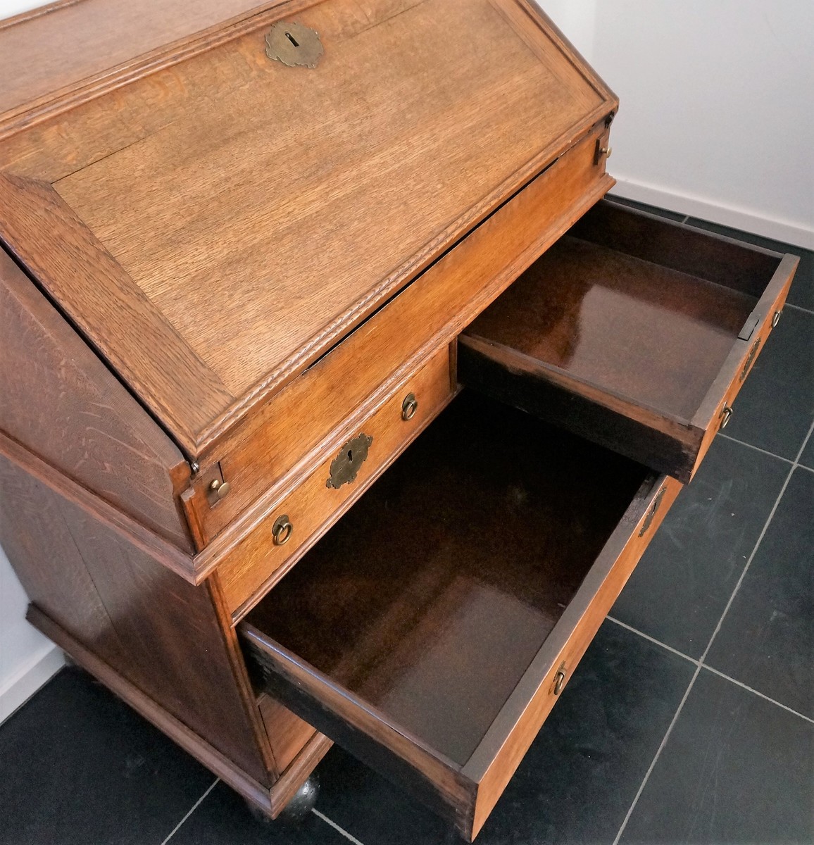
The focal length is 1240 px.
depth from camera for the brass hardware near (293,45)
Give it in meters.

approximately 1.73 meters

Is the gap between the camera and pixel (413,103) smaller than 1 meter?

nope

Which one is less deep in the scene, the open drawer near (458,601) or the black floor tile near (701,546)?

the open drawer

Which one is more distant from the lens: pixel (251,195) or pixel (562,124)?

pixel (562,124)

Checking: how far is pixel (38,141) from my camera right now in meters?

approximately 1.50 meters

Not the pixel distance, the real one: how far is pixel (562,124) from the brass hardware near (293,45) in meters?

approximately 0.47 meters

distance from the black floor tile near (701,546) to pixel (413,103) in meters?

approximately 1.16 meters

